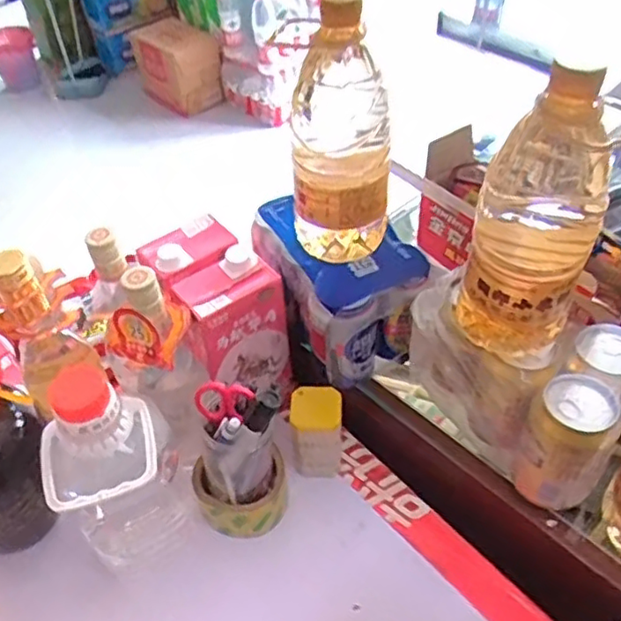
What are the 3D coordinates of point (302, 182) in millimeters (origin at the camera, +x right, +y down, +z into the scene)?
(-7, -111, 551)

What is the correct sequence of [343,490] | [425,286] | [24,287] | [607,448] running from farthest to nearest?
[343,490], [425,286], [24,287], [607,448]

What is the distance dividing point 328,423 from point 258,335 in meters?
0.112

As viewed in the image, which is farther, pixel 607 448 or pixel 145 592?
pixel 145 592

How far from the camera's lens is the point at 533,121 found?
1.264 feet

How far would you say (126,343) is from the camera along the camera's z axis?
1.781 feet

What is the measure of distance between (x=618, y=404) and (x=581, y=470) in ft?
0.194

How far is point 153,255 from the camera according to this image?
0.629m

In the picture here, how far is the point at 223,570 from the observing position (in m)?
0.597

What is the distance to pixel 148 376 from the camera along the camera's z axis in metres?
0.557

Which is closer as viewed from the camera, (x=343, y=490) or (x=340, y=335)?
(x=340, y=335)

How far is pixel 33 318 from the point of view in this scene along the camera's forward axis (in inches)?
21.31

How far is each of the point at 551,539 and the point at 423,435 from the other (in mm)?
143

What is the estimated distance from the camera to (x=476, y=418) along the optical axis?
563mm

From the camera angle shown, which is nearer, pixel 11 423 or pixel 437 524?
pixel 11 423

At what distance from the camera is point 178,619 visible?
56.5cm

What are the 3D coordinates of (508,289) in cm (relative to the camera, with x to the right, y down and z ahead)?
(14.3, -1.5, 45.9)

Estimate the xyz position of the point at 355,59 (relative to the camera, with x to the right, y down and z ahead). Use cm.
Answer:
(3.4, -19.2, 48.7)

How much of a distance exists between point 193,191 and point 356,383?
42.52 inches

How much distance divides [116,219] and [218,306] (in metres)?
1.331

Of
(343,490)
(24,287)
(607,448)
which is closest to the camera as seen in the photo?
(607,448)

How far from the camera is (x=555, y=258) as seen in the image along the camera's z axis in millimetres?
484

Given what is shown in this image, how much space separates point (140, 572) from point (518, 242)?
0.452 meters
